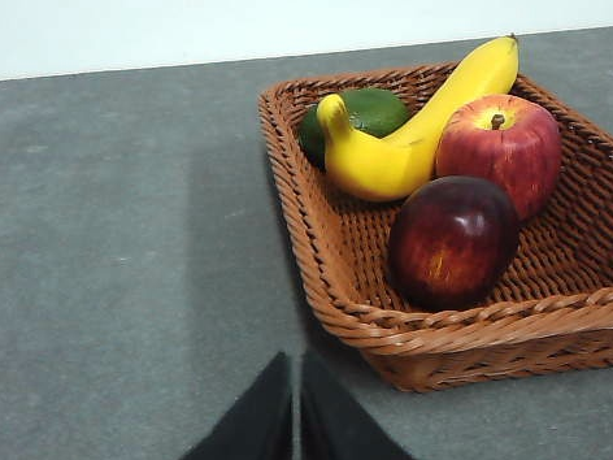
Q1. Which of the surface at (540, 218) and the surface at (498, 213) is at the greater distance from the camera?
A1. the surface at (540, 218)

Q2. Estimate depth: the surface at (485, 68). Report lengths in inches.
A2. 15.8 inches

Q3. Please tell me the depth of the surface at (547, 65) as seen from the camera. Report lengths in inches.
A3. 25.2 inches

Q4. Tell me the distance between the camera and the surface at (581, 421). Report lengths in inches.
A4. 9.9 inches

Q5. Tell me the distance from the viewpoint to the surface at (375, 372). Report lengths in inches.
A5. 10.9 inches

